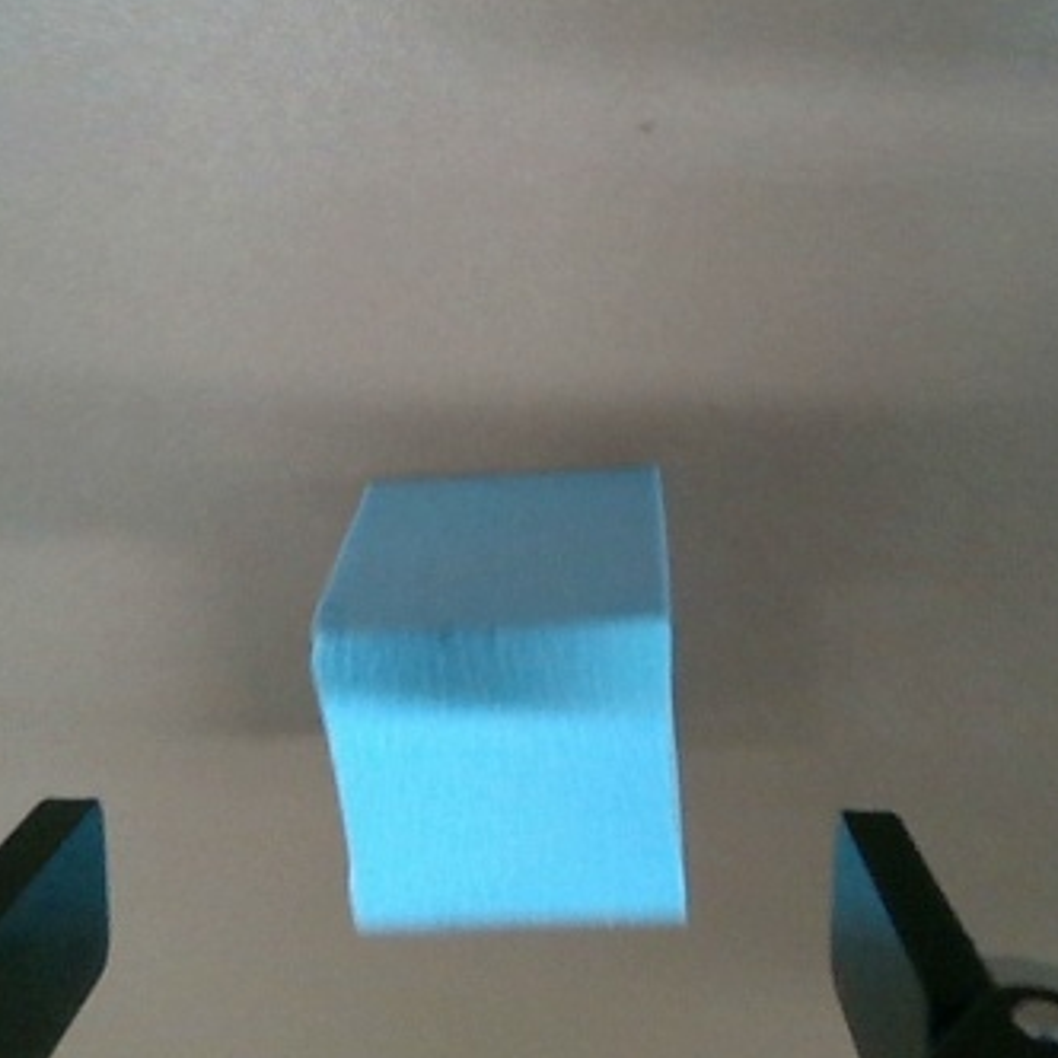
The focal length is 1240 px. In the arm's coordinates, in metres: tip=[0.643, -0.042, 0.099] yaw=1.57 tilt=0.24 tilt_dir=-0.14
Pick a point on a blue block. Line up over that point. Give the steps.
Blue block: pixel (492, 632)
Spot straight below the gripper: (486, 767)
Offset right in the picture ~ 0.002 m
Offset up in the picture ~ 0.023 m
Picture right, in the arm's axes = (cos(yaw), sin(yaw)) = (cos(1.57), sin(1.57)) = (0.001, 1.000)
Picture up, in the arm's axes = (-sin(yaw), cos(yaw)) = (-1.000, 0.001)
Move = offset right * picture right + offset up * picture up = 0.002 * (0.001, 1.000) + 0.023 * (-1.000, 0.001) = (-0.023, 0.002) m
New position = tip + move = (0.643, -0.042) + (-0.023, 0.002) = (0.620, -0.040) m
Distance to move = sqrt((-0.023)**2 + 0.002**2) = 0.023 m
Lined up before the move (within 0.02 m)? 0.023 >= 0.02, so no
